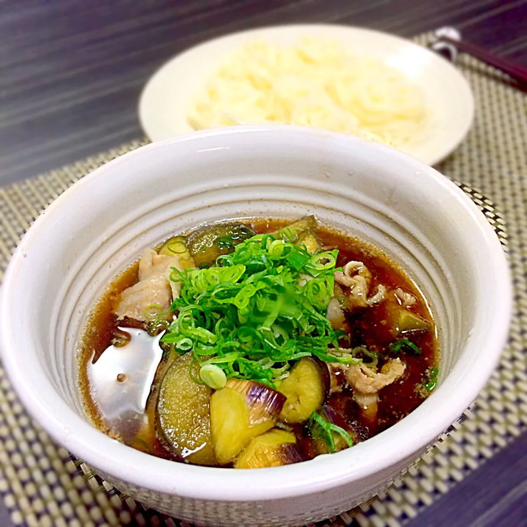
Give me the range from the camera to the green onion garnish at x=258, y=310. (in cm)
27.2cm

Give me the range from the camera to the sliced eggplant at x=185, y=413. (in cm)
26.4cm

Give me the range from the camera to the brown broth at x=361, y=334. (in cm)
29.6cm

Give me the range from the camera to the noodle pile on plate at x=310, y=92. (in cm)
49.7cm

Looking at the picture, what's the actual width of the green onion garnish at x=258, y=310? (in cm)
5.4cm

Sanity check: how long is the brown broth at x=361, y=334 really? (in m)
0.127m

